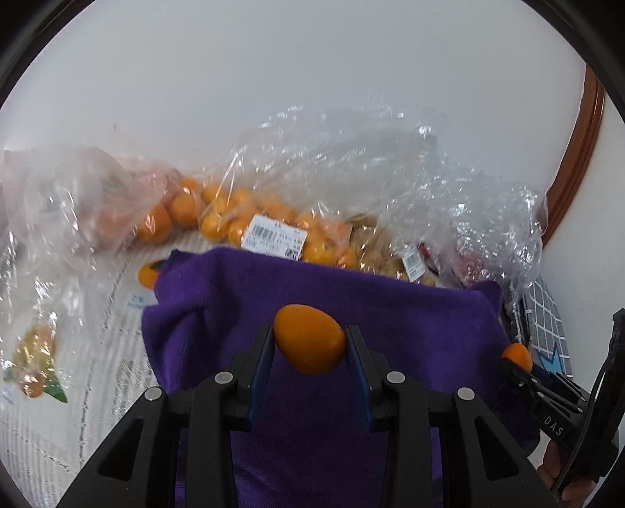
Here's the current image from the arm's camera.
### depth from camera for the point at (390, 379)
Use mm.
72

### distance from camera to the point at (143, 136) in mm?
218

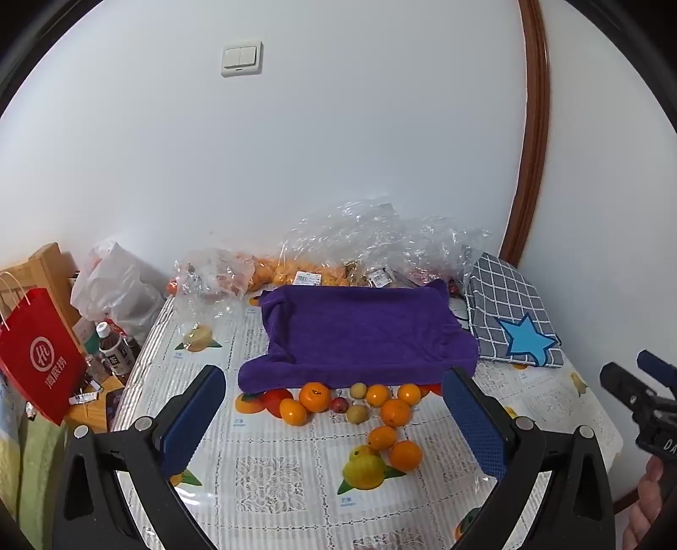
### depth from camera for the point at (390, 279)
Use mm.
568

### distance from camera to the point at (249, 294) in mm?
541

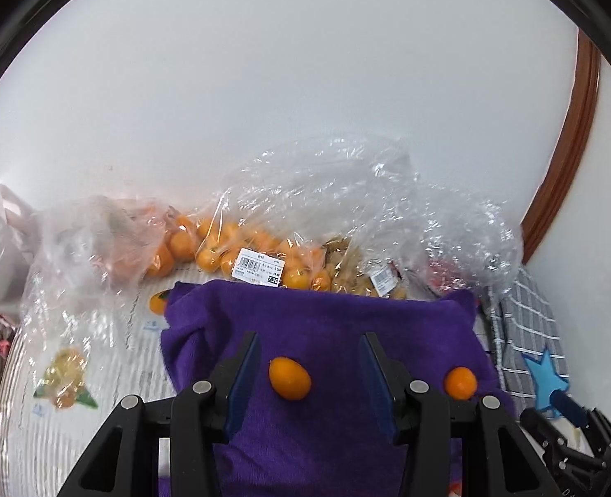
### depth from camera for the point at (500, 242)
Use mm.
273

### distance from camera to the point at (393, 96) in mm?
296

